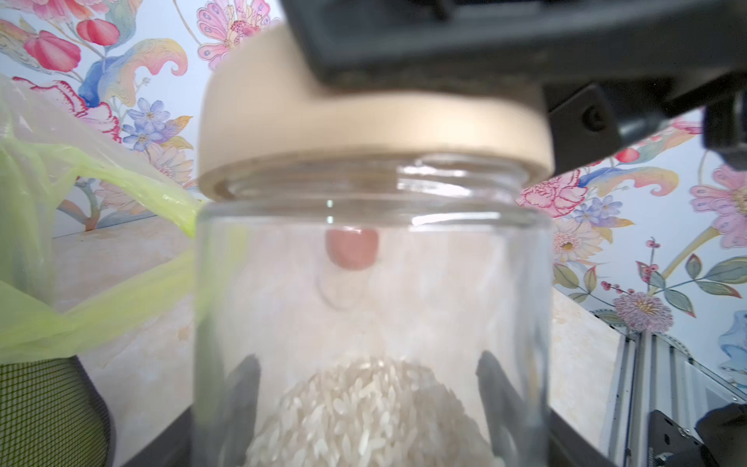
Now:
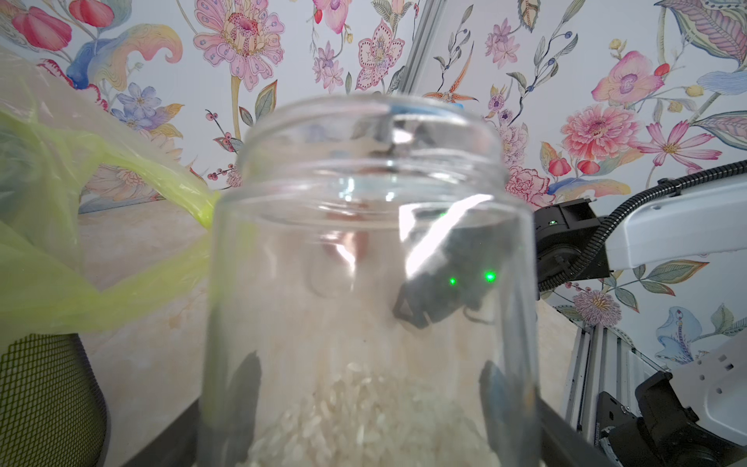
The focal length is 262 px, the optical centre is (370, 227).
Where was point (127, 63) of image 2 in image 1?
[135, 79]
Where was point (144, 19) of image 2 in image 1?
[148, 34]
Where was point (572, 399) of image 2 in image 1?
[617, 418]
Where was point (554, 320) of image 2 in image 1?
[592, 327]
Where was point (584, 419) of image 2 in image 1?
[633, 443]
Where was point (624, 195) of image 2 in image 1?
[671, 184]
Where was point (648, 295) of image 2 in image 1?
[706, 297]
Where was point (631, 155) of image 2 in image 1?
[677, 138]
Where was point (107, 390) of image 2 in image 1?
[114, 405]
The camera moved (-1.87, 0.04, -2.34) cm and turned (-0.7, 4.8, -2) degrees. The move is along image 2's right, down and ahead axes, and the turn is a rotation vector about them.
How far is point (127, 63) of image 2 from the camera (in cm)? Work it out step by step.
Match in image 1: (135, 79)
Lens distortion: small, but non-square pixels can throw off triangulation
Depth by eye ≈ 36.6 cm
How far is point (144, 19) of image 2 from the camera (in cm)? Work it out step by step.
Match in image 1: (148, 34)
Lens distortion: small, but non-square pixels can throw off triangulation
Depth by eye ≈ 35.4 cm
